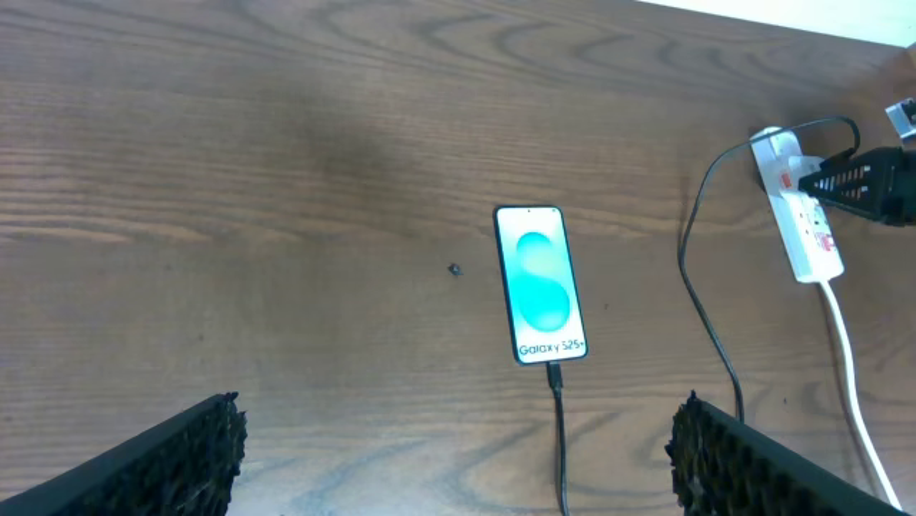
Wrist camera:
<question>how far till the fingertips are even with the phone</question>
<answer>34.1 cm.</answer>
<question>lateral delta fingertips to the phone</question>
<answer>Right 7.7 cm.</answer>
